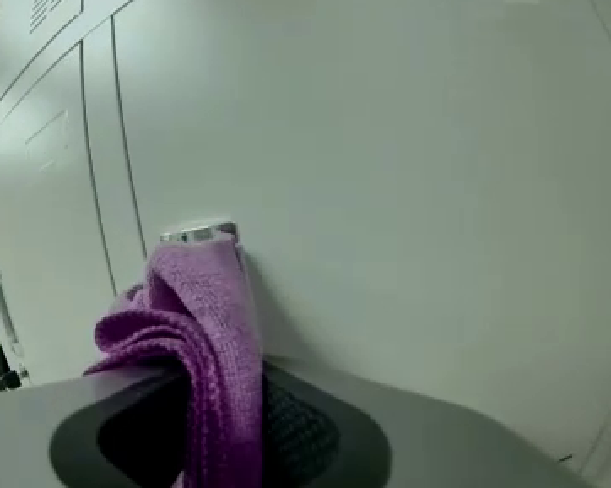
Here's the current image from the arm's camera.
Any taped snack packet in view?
No.
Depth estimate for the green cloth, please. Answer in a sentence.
I can't see the green cloth here.
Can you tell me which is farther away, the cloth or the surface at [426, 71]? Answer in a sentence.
Checking the cloth against the surface at [426, 71], the farther from the camera turns out to be the surface at [426, 71].
